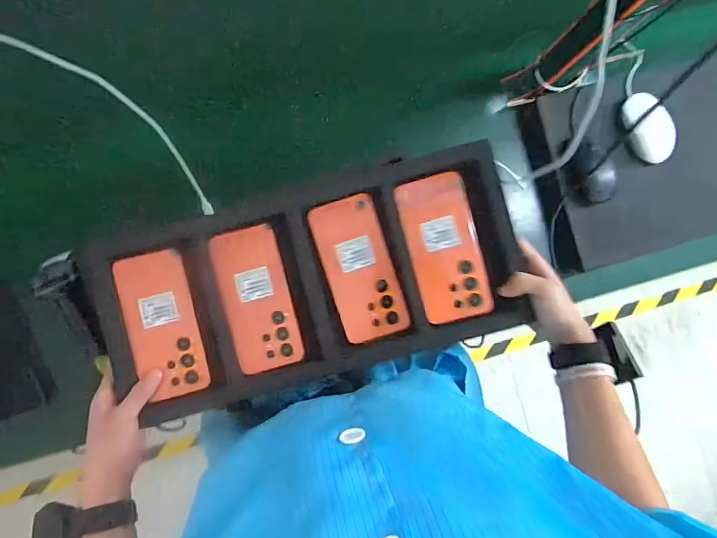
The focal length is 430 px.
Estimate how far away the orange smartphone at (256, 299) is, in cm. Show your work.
Edge pixels: (238, 229), (275, 368)
Real size across the view ≈ 17.3 cm
Size in the image = √((275 − 238)² + (368 − 229)²) = 144 px
Distance = focal length × real size ÷ size in the image = 430 × 17.3 ÷ 144 = 51.7 cm
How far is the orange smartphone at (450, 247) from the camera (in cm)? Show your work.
Edge pixels: (425, 177), (463, 320)
Real size across the view ≈ 17.5 cm
Size in the image = √((463 − 425)² + (320 − 177)²) = 148 px
Distance = focal length × real size ÷ size in the image = 430 × 17.5 ÷ 148 = 50.8 cm
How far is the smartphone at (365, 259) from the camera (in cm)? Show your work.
Edge pixels: (337, 200), (383, 337)
Real size across the view ≈ 17.5 cm
Size in the image = √((383 − 337)² + (337 − 200)²) = 145 px
Distance = focal length × real size ÷ size in the image = 430 × 17.5 ÷ 145 = 51.9 cm
